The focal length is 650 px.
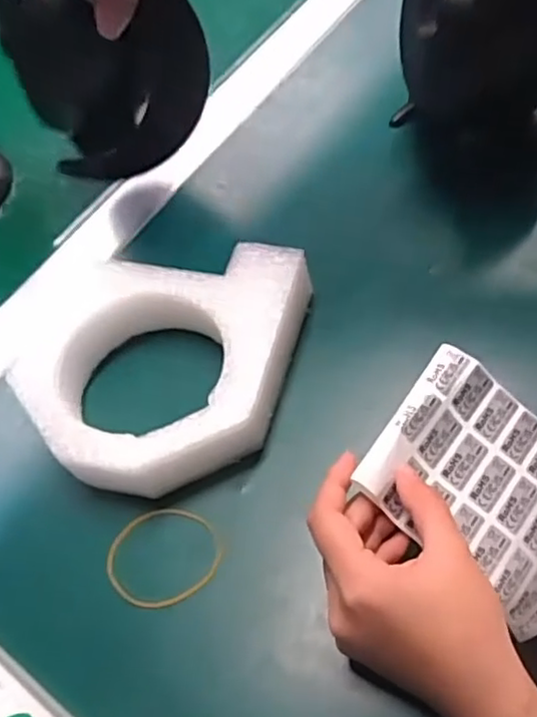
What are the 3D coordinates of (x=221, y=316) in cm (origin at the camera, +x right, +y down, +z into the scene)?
(-2.4, -1.8, 41.1)

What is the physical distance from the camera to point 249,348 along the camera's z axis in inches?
15.41

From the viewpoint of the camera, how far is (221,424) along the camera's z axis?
0.365m

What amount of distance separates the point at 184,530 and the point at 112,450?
2.30 inches

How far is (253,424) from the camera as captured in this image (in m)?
0.372

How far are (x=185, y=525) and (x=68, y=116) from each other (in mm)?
278

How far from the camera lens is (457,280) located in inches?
17.95

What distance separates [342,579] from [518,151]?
1.128 feet

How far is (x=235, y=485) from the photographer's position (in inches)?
15.01

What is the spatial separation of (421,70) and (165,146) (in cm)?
17.7

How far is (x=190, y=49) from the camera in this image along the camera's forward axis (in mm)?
458

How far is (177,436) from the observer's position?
364 mm

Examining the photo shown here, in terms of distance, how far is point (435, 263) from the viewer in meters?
0.467

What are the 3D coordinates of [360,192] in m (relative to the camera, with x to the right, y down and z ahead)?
(0.076, -0.120, 0.545)

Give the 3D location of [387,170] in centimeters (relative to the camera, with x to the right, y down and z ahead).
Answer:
(9.6, -13.5, 54.1)

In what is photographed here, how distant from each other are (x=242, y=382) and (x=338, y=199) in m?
0.226

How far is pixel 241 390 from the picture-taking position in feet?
1.233
